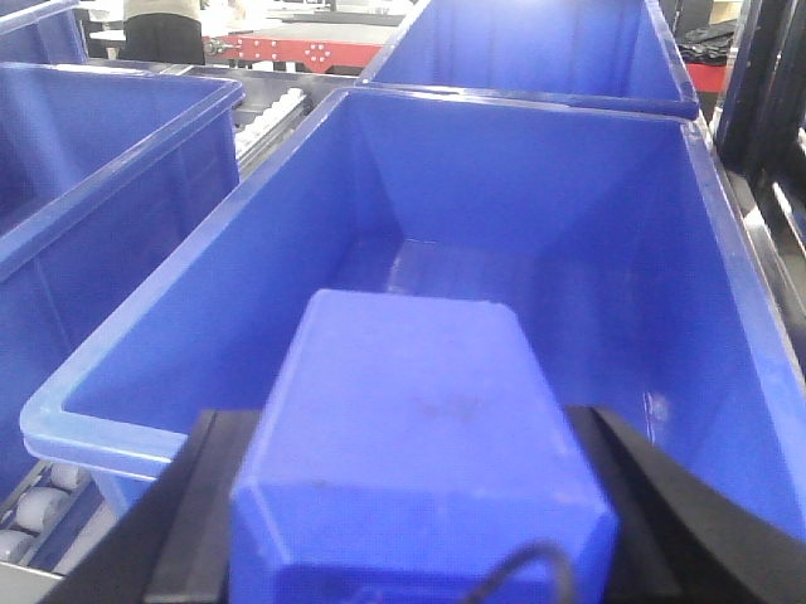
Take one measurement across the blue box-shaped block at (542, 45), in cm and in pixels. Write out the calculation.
Physical size ≈ 36.0 cm
Opposite edges: (398, 31), (680, 60)
Apparent size = sqrt((680 - 398)^2 + (60 - 31)^2) = 283 px
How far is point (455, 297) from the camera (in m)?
0.636
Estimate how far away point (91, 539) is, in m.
0.460
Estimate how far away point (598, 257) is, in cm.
67.3
